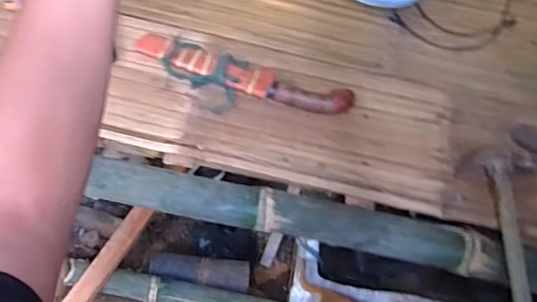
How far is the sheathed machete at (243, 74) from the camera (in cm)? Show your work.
Opposite edges: (132, 46), (347, 111)
True span ≈ 37.5 cm
Span in the image = sqrt((347 - 132)^2 + (111 - 46)^2) = 225 px
Focal length ≈ 550 px
Distance from the camera = focal length * true span / span in the image = 550 * 37.5 / 225 = 91.7 cm
